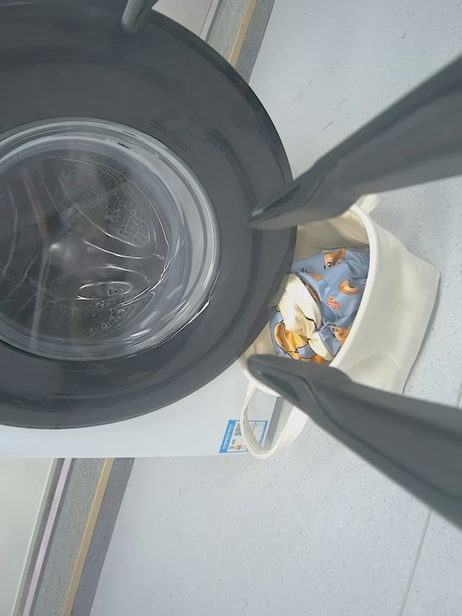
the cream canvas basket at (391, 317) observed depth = 44.3 centimetres
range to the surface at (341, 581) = 55.7 centimetres
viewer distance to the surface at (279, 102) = 99.7 centimetres
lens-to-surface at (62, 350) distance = 44.9 centimetres
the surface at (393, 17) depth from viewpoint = 69.9 centimetres
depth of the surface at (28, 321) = 42.7 centimetres
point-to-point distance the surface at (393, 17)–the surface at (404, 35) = 9.3 centimetres
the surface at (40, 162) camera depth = 38.7 centimetres
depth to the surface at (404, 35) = 66.5 centimetres
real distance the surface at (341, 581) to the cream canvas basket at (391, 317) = 46.7 centimetres
